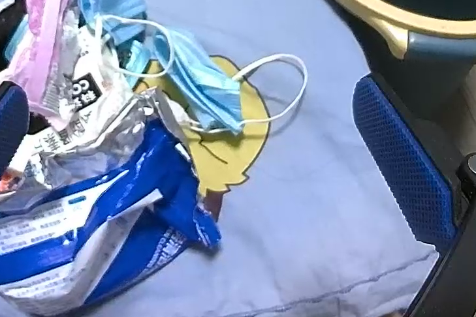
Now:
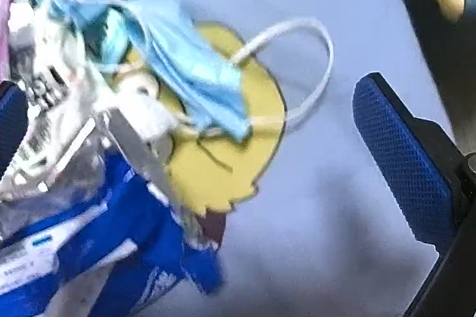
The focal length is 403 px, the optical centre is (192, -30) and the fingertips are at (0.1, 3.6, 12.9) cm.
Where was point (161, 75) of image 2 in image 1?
[177, 83]
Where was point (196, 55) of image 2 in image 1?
[207, 70]
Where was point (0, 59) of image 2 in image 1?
[53, 60]
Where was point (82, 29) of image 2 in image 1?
[116, 47]
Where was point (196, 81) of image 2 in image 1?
[205, 89]
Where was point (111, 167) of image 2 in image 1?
[149, 134]
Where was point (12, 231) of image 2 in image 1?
[57, 187]
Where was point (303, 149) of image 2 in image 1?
[283, 148]
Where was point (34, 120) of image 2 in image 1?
[69, 114]
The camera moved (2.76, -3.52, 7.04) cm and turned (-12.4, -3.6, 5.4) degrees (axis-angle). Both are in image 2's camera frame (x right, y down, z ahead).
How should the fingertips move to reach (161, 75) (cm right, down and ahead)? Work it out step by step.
Match in image 1: (177, 83)
Lens distortion: small
With the camera's turn undone = (177, 83) rotated by (12.4, 3.6, -5.4) degrees = (209, -7)
Parallax in y = -7 - 75 = -82 px
Pixels from centre = -7 - (-30) = 23 px
Depth = (focal length * move down - pixels from centre * move ahead) / parallax = (403 * (-3.52) - 23 * 7.04) / (-82) = (-1418.56 - 161.92) / (-82) = -1580.48 / (-82) = 19.3 cm
Right of the camera: about -1.5 cm
Down from the camera: about 5.2 cm
From the fingertips = (right, down, depth) - fingertips = (-1.5, 5.2, 19.3) - (0.1, 3.6, 12.9) = (-1.6, 1.6, 6.4) cm
Between the fingers? no
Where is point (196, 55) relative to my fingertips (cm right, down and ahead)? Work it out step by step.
Match in image 1: (207, 70)
Lens distortion: small
With the camera's turn undone = (207, 70) rotated by (12.4, 3.6, -5.4) degrees = (237, -22)
Parallax in y = -22 - 55 = -77 px
Pixels from centre = -22 - (-30) = 8 px
Depth = (focal length * move down - pixels from centre * move ahead) / parallax = (403 * (-3.52) - 8 * 7.04) / (-77) = (-1418.56 - 56.32) / (-77) = -1474.88 / (-77) = 19.2 cm
Right of the camera = (x - centre x) * depth / focal length = (196 - 192) * 19.2 / 403 = 0.2 cm
Down from the camera = (y - centre y) * depth / focal length = (55 - (-30)) * 19.2 / 403 = 4.0 cm
From the fingertips = (right, down, depth) - fingertips = (0.2, 4.0, 19.2) - (0.1, 3.6, 12.9) = (0.1, 0.4, 6.3) cm
Between the fingers? no
